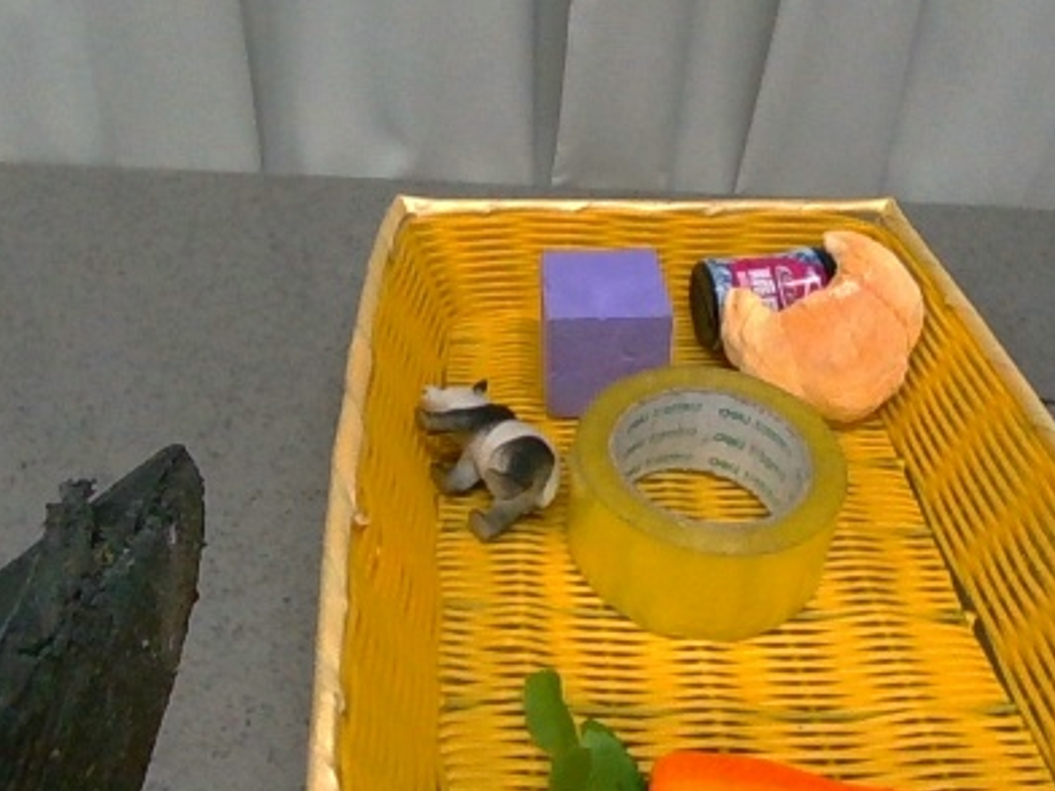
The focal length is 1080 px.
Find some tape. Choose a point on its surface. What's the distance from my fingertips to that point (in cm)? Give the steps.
Where the fingertips would meet: pixel (651, 485), depth ~ 10.2 cm
Tape: pixel (684, 577), depth ~ 39.9 cm
Forward = object depth - fingertip depth = 39.9 - 10.2 = 29.7 cm
Right of the fingertips ~ 4.3 cm
Down from the fingertips ~ 8.8 cm
Total distance = sqrt(forward**2 + right**2 + down**2) = sqrt(29.7**2 + 4.3**2 + 8.8**2) = 31.3 cm
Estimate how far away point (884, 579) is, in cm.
44.7
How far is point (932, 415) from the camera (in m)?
0.50
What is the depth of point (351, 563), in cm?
36.0
